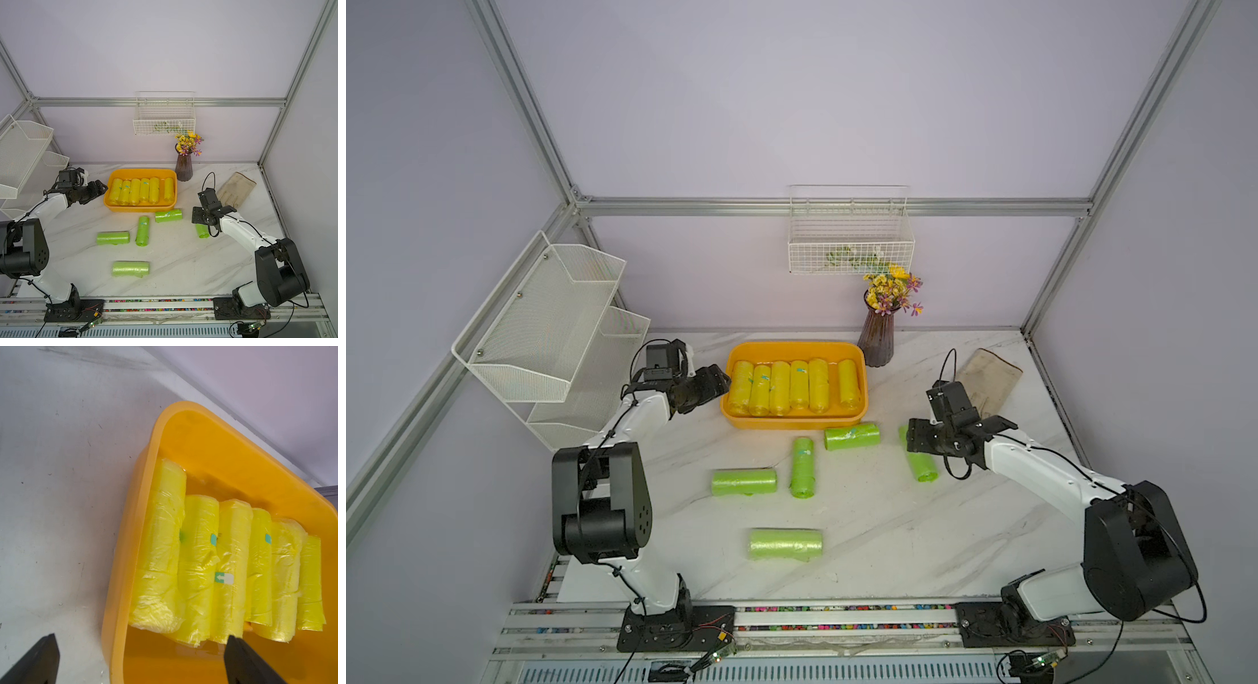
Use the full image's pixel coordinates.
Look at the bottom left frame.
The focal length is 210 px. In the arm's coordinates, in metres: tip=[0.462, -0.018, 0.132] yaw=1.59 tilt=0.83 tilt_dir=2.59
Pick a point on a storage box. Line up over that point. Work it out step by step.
Storage box: pixel (179, 677)
Going straight down, the gripper lands at: (118, 631)
Error right in the picture ≈ 0.085 m
Error up in the picture ≈ -0.060 m
Picture right, in the arm's axes = (cos(yaw), sin(yaw)) = (cos(1.59), sin(1.59)) = (-0.019, 1.000)
Picture up, in the arm's axes = (-sin(yaw), cos(yaw)) = (-1.000, -0.019)
Move = error right · picture right + error up · picture up = 0.085 · (-0.019, 1.000) + (-0.060) · (-1.000, -0.019) = (0.058, 0.086) m
New position = tip + move = (0.462, -0.018) + (0.058, 0.086) = (0.520, 0.068) m
Length of the move = √(0.058² + 0.086²) = 0.104 m
Lined up before moving (within 0.02 m)? 0.104 ≥ 0.02, so no
